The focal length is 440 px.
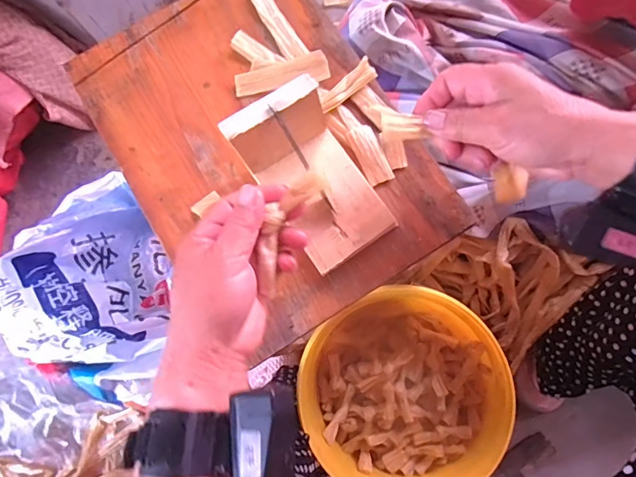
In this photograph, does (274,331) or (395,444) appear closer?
(274,331)

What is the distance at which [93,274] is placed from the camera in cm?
61.1

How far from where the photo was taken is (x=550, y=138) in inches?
10.32

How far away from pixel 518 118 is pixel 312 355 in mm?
405

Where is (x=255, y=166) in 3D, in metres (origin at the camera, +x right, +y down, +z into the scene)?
(-0.050, -0.059, 0.362)

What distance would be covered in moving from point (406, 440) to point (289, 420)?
0.399 metres

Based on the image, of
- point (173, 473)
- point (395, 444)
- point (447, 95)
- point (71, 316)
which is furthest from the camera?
point (395, 444)

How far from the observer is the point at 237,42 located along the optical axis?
16.34 inches

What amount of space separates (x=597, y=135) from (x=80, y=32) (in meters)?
0.832

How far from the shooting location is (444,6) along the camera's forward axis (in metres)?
0.693

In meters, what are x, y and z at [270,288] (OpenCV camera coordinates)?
(-0.033, 0.035, 0.313)

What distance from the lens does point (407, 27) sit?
650 millimetres

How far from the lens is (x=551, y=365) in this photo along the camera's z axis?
610mm

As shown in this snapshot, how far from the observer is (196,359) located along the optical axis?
0.877 feet

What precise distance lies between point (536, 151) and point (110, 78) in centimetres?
37.8

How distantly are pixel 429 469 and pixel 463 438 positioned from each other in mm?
62

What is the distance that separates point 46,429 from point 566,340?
79.7 cm

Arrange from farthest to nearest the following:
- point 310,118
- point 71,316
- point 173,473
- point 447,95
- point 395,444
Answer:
point 395,444 > point 71,316 > point 310,118 > point 447,95 > point 173,473

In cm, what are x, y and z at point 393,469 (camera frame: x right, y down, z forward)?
(10.1, 30.8, 57.9)

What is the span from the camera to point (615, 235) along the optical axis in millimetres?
262

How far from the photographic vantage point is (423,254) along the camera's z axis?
363mm

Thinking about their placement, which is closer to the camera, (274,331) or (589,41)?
(274,331)

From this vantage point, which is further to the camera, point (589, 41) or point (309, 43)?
point (589, 41)
